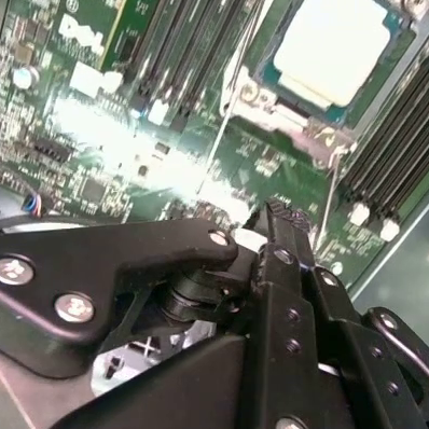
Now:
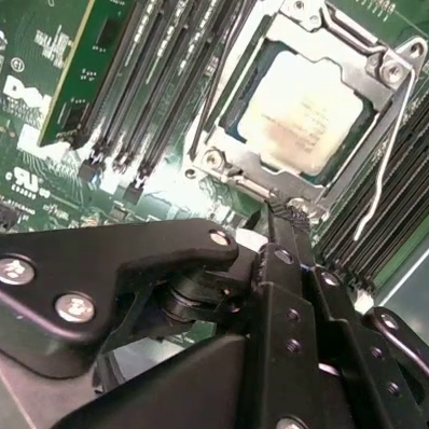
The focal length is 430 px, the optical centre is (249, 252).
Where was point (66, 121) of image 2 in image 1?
[121, 51]
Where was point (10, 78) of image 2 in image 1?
[65, 17]
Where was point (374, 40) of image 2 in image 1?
out of view
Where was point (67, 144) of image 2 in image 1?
[120, 76]
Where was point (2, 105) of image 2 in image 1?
[57, 44]
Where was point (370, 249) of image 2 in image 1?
[395, 180]
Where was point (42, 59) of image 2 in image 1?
out of view
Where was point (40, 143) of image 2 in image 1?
[100, 69]
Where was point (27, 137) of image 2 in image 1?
[79, 75]
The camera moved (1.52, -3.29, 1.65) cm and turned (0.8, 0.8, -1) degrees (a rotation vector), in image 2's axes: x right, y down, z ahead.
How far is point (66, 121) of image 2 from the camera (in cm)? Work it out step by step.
Match in image 1: (121, 51)
Lens distortion: small
Without the rotation = (121, 51) rotated by (-0.8, -0.8, 1) degrees = (119, 55)
Shift in y = 55 − 121 = -66 px
Pixels from centre = 55 − 252 = -197 px
Depth = (focal length × move down − pixels from centre × move ahead) ÷ shift = (430 × (-3.29) − (-197) × 1.65) ÷ (-66) = (-1414.7 − (-325.05)) ÷ (-66) = -1089.65 ÷ (-66) = 16.5 cm
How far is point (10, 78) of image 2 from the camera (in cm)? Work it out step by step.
Match in image 1: (65, 17)
Lens distortion: small
Without the rotation = (65, 17) rotated by (-0.8, -0.8, 1) degrees = (63, 20)
Shift in y = 20 − 78 = -58 px
Pixels from centre = 20 − 252 = -232 px
Depth = (focal length × move down − pixels from centre × move ahead) ÷ shift = (430 × (-3.29) − (-232) × 1.65) ÷ (-58) = (-1414.7 − (-382.8)) ÷ (-58) = -1031.9 ÷ (-58) = 17.8 cm
